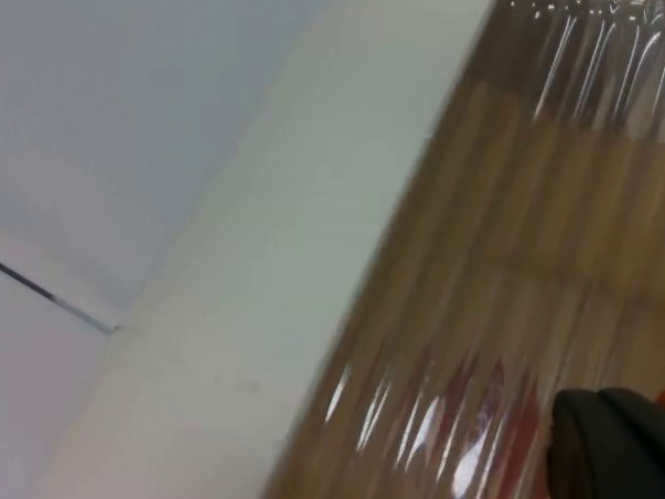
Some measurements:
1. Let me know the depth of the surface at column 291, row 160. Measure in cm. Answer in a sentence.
Relative to the camera, the surface at column 291, row 160 sits at a depth of 46.5 centimeters.
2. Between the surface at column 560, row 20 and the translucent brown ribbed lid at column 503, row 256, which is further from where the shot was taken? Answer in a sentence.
Between the translucent brown ribbed lid at column 503, row 256 and the surface at column 560, row 20, the one lying at greater depth is the surface at column 560, row 20.
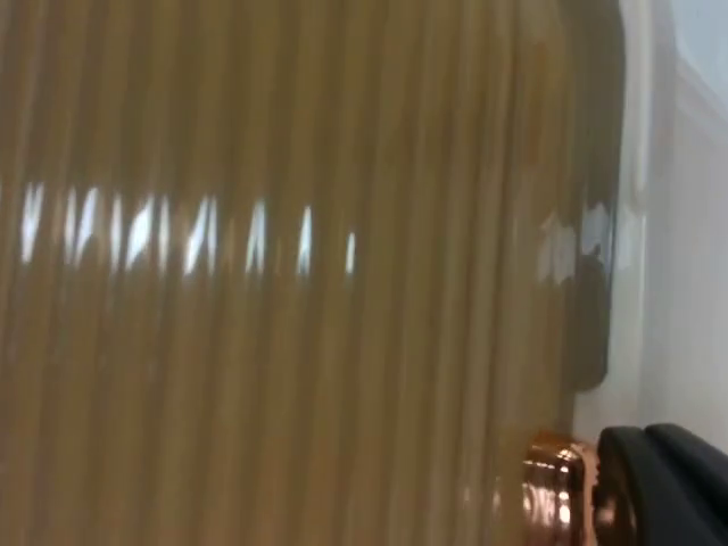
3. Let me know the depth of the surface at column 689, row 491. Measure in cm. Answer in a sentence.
Relative to the camera, the surface at column 689, row 491 sits at a depth of 11.7 centimeters.
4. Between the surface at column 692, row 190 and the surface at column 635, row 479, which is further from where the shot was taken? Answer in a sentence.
Between the surface at column 635, row 479 and the surface at column 692, row 190, the one lying at greater depth is the surface at column 692, row 190.
